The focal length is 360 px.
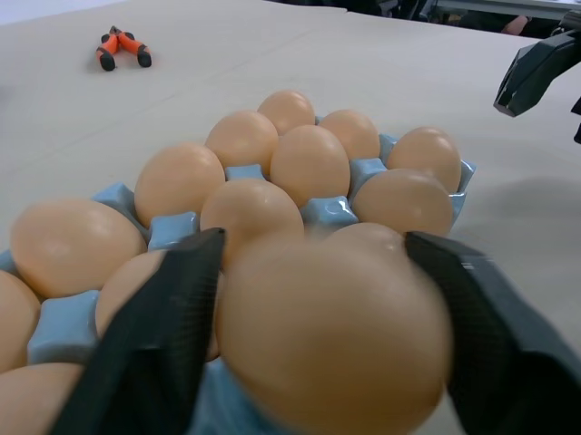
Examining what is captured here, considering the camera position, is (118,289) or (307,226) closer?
(118,289)

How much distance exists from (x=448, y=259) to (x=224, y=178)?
0.374 feet

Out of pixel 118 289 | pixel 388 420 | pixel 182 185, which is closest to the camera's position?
pixel 388 420

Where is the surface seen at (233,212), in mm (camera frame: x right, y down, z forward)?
(-21, -2, 132)

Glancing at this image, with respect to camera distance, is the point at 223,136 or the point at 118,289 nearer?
the point at 118,289

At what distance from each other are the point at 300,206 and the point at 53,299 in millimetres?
103

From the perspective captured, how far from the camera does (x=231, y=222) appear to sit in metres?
0.131

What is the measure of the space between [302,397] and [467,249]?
4.9 centimetres

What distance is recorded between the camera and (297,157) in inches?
6.66

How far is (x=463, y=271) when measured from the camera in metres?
0.072

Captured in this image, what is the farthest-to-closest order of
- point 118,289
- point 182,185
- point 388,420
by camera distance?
point 182,185, point 118,289, point 388,420

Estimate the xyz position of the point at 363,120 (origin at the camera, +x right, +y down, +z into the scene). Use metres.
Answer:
(0.041, -0.055, 0.201)

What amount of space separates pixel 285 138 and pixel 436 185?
0.075 m

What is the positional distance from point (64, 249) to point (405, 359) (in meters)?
0.115

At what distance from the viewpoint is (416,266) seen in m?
0.086

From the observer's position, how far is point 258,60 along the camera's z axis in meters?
0.453

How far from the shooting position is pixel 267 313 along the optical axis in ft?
0.242

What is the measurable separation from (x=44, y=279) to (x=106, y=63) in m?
0.347

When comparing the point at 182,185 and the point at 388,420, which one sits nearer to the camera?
the point at 388,420

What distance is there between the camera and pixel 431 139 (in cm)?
18.3

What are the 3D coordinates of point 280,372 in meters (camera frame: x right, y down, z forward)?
(-0.002, 0.030, 0.069)

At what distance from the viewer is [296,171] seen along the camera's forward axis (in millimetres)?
168

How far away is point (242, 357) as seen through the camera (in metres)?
0.073
